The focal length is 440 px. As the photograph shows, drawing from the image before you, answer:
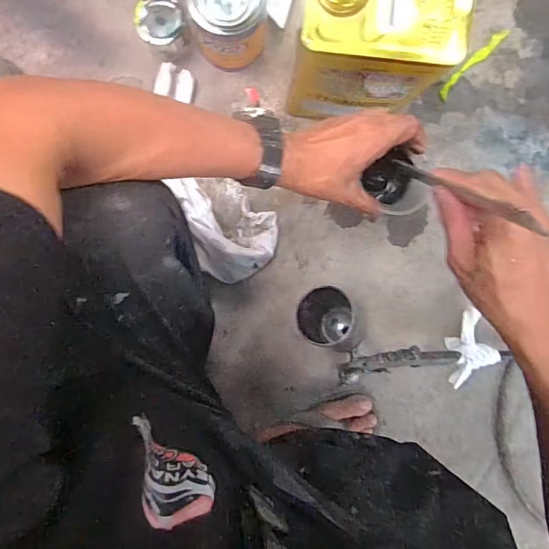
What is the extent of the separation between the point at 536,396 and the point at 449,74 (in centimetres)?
51.0

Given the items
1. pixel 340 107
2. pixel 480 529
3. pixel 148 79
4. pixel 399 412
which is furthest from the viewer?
pixel 399 412

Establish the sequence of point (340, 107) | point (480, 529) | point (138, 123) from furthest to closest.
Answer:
point (340, 107)
point (480, 529)
point (138, 123)

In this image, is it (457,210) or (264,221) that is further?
(264,221)

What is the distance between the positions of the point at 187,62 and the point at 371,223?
1.261 ft

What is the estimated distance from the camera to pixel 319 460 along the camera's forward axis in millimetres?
469

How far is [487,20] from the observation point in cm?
67.6

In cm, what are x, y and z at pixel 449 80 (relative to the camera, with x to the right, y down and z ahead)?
(26.7, -30.0, 67.5)

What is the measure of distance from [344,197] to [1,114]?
0.995ft

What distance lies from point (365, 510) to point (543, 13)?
0.74 metres

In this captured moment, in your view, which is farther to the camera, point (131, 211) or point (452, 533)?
point (452, 533)

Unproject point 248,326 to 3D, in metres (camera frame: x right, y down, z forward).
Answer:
(-0.044, 0.082, 0.715)

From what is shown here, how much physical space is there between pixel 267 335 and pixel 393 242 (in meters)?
0.25

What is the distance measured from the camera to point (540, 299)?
13.27 inches

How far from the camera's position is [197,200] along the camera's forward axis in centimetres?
65.5

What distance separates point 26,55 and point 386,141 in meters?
0.59

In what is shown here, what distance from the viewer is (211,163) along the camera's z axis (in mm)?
342

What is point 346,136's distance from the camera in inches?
15.79

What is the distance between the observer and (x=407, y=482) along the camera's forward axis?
44.7cm

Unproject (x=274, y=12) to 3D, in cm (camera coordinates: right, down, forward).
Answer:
(-0.1, -39.5, 63.2)

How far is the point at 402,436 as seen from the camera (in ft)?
2.41

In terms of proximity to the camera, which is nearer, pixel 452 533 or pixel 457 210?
pixel 457 210

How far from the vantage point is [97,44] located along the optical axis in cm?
63.6
